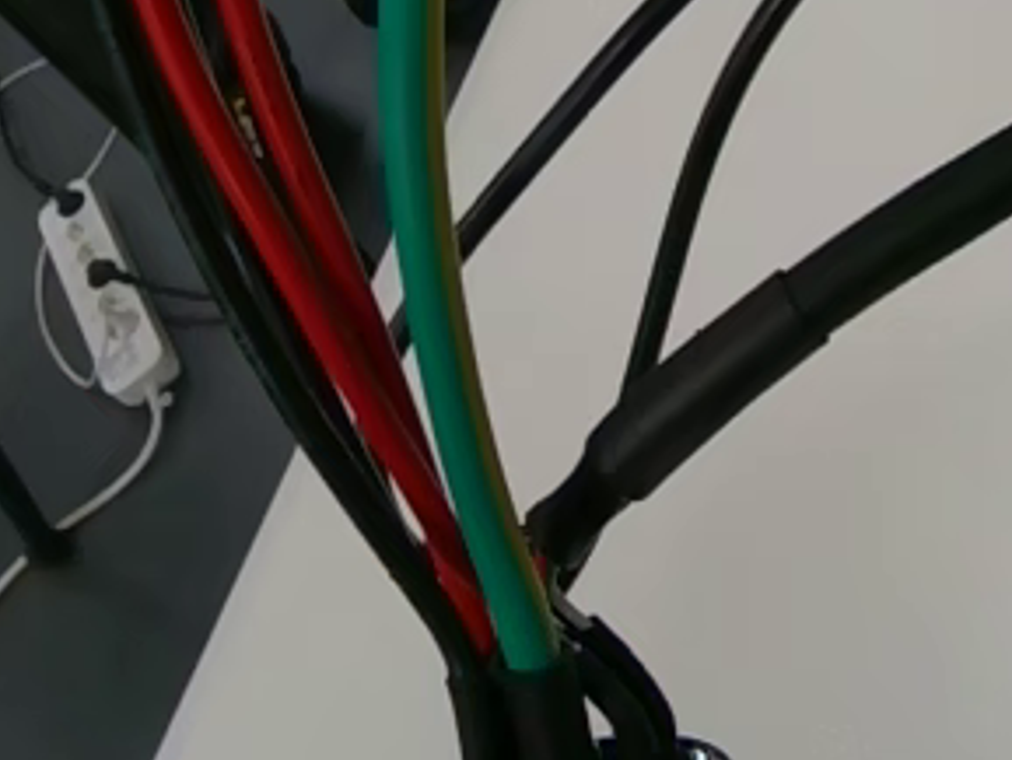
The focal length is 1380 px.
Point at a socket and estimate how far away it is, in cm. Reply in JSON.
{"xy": [127, 348], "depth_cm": 141.7}
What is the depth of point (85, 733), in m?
1.25
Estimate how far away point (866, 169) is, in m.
0.43
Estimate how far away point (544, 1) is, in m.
0.52
